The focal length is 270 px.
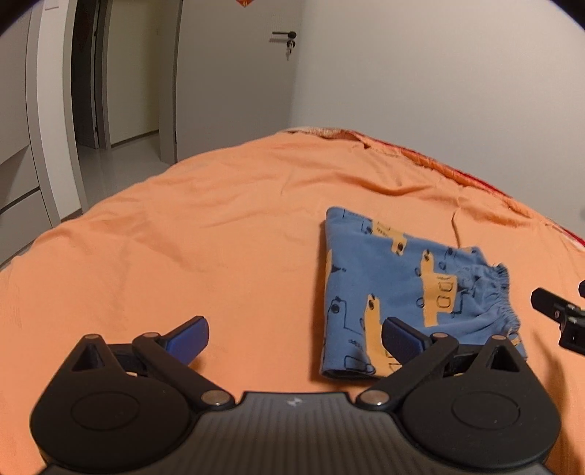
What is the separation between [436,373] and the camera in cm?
7.3

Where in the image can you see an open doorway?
(87, 73)

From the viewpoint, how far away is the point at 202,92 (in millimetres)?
1537

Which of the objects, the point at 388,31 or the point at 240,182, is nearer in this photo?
the point at 240,182

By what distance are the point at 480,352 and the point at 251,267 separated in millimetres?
217

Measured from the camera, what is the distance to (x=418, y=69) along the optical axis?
46.10 inches

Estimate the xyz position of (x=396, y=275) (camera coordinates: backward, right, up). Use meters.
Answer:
(-0.240, 0.093, -0.021)

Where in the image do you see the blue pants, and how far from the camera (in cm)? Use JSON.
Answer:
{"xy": [402, 277], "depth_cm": 23.9}

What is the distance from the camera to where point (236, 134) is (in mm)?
1733

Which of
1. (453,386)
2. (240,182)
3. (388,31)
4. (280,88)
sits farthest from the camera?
(280,88)

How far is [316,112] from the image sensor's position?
156.9cm

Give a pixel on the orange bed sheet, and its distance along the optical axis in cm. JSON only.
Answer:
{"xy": [204, 233], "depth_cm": 28.9}

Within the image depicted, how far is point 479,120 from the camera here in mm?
1140

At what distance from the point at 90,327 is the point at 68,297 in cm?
5.1

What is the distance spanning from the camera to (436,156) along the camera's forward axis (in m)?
1.386

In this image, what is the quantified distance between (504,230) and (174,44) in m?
2.095

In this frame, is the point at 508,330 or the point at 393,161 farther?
the point at 393,161

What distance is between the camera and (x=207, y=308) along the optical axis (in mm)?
216

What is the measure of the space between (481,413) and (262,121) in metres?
1.898

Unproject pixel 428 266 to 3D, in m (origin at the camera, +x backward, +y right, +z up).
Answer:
(-0.253, 0.135, -0.013)
